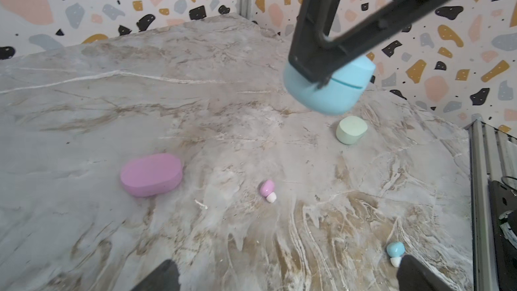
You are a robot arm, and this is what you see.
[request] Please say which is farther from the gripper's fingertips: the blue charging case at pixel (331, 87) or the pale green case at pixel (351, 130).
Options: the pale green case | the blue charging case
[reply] the pale green case
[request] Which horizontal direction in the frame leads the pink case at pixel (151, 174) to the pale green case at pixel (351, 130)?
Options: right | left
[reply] right
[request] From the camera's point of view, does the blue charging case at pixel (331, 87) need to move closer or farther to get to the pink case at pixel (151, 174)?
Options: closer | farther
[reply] farther
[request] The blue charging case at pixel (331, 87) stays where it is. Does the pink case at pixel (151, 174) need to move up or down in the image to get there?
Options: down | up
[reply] up
